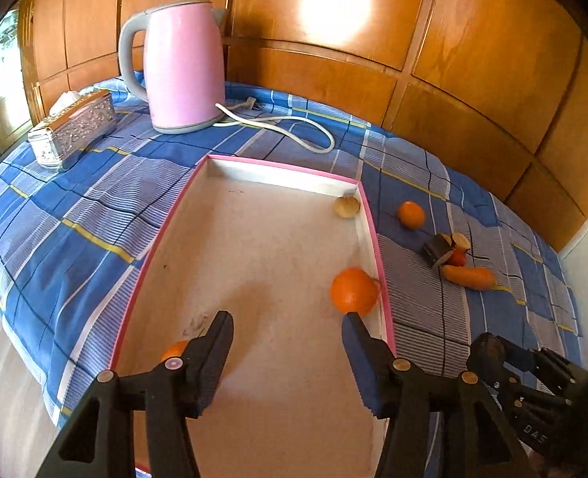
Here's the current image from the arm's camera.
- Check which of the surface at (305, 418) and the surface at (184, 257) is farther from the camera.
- Between the surface at (305, 418) and the surface at (184, 257), the greater distance from the camera belongs to the surface at (184, 257).
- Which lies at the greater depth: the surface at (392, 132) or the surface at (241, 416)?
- Of the surface at (392, 132) and the surface at (241, 416), the more remote from the camera is the surface at (392, 132).
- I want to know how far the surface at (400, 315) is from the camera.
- The distance between the lens and the surface at (400, 315) is 20.5 cm.
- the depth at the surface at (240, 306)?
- The camera is separated from the surface at (240, 306) by 18.2 cm.
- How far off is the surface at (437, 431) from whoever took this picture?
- The range from the camera to the surface at (437, 431) is 13.2 cm.
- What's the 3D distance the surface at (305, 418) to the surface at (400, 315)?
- The segment joining the surface at (305, 418) and the surface at (400, 315) has a length of 12.7 cm.
